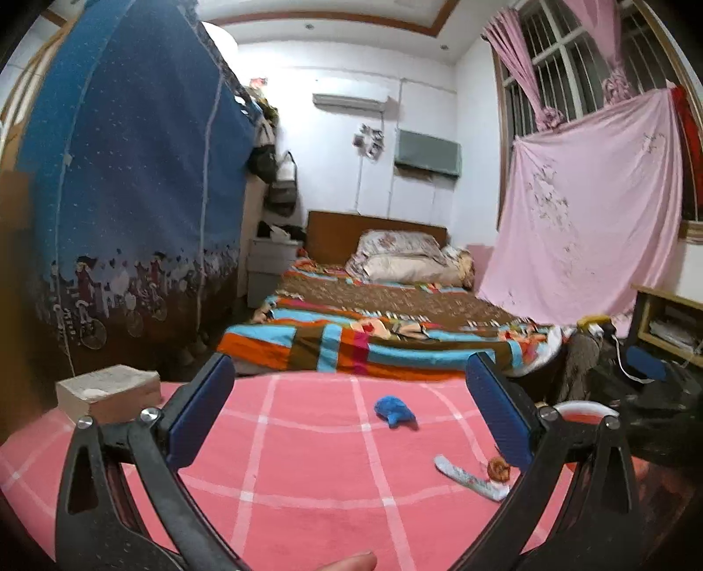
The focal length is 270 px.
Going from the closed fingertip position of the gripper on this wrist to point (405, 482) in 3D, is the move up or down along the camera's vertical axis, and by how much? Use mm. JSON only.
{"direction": "down", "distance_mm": 132}

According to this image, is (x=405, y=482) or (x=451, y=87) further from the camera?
(x=451, y=87)

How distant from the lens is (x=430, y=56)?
92.58 inches

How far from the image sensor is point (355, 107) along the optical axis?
2.480 m

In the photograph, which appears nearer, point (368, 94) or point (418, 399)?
point (418, 399)

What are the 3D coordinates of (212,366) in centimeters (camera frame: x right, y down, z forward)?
(-5.2, 3.4, 9.2)

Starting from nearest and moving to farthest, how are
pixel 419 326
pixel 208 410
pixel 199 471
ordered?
pixel 208 410
pixel 199 471
pixel 419 326

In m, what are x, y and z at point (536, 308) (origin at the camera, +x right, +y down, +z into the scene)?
(1.101, 0.168, 1.281)

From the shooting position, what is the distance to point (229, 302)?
1665mm

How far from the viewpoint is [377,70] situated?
7.918 feet

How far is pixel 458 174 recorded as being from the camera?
8.364 feet

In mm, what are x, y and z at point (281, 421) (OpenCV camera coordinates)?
(-68, 147, 246)

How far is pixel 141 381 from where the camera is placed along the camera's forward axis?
235mm

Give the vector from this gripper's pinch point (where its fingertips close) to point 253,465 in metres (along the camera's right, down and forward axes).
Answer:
(-0.078, 0.120, 0.046)

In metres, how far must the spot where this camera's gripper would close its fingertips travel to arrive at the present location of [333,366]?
0.551

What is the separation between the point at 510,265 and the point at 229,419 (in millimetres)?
1845

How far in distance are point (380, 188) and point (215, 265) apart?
1.872 metres

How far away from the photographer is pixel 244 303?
2186mm

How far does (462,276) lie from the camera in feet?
7.103

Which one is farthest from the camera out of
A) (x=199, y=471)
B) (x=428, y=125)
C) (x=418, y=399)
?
(x=428, y=125)

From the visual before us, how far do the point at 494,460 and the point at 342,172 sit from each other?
8.952 ft

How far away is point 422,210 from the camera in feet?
8.829

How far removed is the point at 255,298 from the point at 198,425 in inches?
88.78

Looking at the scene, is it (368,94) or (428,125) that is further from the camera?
(428,125)

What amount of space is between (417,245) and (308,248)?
1031mm

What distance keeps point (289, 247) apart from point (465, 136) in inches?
84.27

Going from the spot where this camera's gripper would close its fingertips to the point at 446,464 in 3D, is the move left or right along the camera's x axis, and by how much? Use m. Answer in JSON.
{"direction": "right", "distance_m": 0.089}
